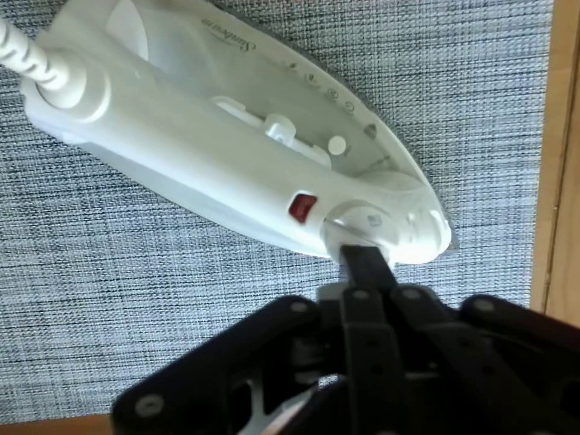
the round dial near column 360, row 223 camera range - 173 millimetres
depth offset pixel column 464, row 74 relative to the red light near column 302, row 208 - 97 millimetres
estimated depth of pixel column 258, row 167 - 164 millimetres
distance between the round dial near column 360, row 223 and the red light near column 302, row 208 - 24 millimetres
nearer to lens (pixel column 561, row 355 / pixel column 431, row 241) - Pixel column 561, row 355
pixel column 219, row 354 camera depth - 100 millimetres
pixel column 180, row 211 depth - 287 millimetres
